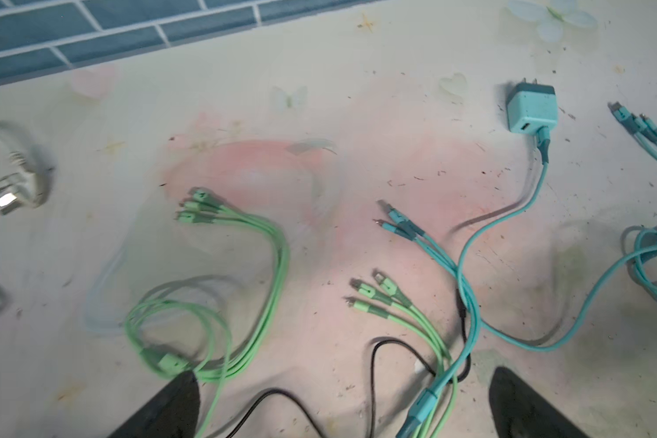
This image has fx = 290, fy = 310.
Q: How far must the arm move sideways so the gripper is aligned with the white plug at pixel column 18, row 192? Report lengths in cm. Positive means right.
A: -29.8
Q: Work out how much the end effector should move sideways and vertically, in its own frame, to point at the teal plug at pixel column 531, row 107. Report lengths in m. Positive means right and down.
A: +0.204, -0.039
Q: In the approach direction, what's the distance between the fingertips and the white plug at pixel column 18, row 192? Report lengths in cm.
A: 19.6
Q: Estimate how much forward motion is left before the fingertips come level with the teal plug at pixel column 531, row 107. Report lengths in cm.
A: 25.9
